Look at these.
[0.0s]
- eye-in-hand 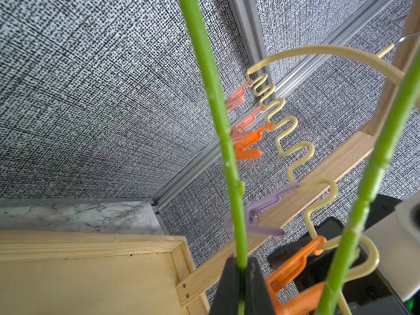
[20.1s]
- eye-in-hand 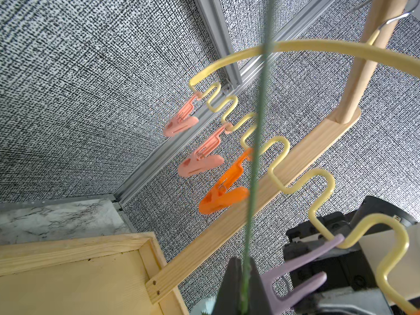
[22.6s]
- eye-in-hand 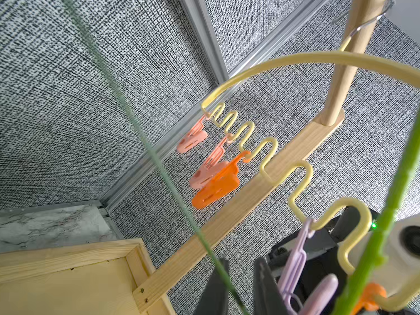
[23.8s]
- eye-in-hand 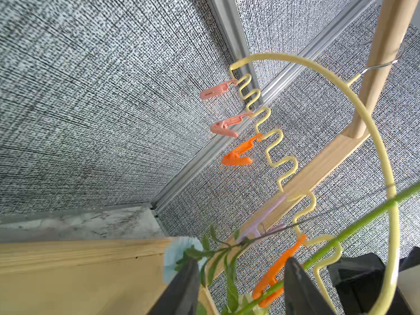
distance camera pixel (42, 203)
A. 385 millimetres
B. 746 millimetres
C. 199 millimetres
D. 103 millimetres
A
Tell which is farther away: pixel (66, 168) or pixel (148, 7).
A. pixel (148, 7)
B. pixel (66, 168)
B
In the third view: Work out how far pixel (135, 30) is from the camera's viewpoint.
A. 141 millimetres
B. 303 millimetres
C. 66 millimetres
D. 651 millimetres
B
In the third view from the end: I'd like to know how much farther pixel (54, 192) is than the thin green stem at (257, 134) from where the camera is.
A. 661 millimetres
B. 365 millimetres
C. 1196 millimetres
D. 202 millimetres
B
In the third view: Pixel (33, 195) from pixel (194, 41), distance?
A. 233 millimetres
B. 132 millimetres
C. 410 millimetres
C
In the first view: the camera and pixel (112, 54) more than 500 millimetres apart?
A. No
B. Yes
A
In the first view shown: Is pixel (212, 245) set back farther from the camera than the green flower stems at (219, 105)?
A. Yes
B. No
A
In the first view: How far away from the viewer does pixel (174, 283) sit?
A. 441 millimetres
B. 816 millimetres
A
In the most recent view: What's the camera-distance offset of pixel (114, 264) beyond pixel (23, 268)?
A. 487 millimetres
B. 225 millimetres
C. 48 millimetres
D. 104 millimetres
D
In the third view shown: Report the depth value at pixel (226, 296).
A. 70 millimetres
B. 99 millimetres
A
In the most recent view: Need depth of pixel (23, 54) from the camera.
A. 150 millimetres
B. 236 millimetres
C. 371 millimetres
B
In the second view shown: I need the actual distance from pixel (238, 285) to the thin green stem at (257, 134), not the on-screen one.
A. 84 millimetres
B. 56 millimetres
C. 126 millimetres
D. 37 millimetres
B
